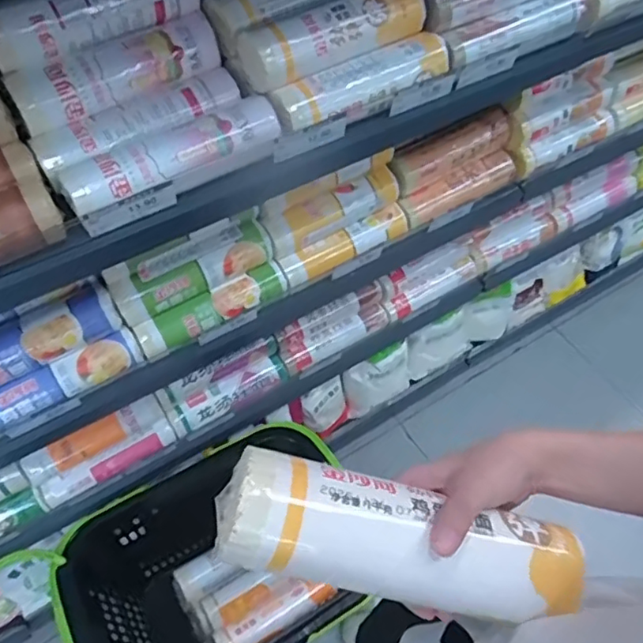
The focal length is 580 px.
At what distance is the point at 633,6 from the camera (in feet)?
2.884

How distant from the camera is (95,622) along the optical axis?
987 mm

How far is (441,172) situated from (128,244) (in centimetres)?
56.1

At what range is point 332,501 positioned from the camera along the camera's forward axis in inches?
13.67

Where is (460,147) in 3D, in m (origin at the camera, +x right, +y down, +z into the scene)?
(0.245, -0.306, 1.021)

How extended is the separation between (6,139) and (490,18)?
60.4cm

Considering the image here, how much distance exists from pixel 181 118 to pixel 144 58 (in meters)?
0.073

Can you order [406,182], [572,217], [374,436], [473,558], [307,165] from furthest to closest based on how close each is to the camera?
1. [374,436]
2. [572,217]
3. [406,182]
4. [307,165]
5. [473,558]

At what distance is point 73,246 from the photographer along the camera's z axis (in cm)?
63.1

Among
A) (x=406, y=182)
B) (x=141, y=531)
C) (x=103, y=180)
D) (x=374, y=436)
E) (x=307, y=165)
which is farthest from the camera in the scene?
(x=374, y=436)

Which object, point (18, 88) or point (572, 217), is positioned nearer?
point (18, 88)

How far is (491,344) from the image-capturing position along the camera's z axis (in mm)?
1630

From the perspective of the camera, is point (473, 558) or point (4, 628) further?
point (4, 628)

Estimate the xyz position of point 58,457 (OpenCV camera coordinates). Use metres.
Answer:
(-0.455, 0.236, 1.009)

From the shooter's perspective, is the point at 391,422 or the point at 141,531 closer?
the point at 141,531

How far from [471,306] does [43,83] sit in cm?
114.4

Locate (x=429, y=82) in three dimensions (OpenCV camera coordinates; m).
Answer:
(0.137, -0.304, 0.739)

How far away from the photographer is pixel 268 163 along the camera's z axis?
2.259 ft

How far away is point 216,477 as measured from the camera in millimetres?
1206

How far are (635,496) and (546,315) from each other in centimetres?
145.0

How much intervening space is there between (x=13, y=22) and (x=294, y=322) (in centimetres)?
68.7

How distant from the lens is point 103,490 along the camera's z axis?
107.5cm

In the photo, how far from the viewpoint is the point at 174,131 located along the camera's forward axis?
63.6 centimetres
